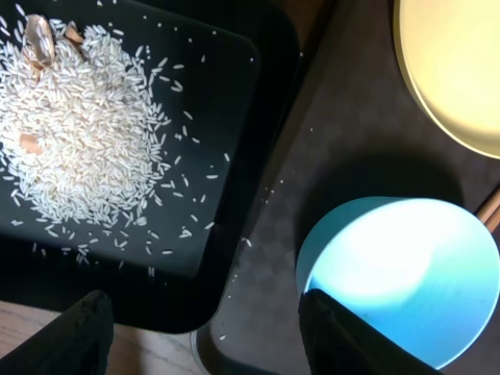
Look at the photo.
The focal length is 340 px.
Q: am i left of the light blue bowl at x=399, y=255
A: Yes.
Q: tcp to the light blue bowl along the approach axis, how far
Report lengths in m.
A: Roughly 0.124 m.
